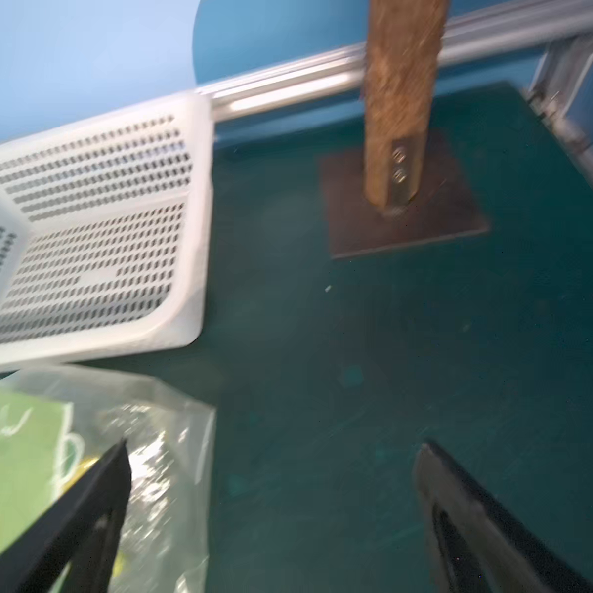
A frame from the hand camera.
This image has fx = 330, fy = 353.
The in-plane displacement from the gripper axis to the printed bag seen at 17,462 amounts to 164 mm left and 109 mm down.
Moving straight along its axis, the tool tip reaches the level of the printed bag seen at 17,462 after 82 mm.
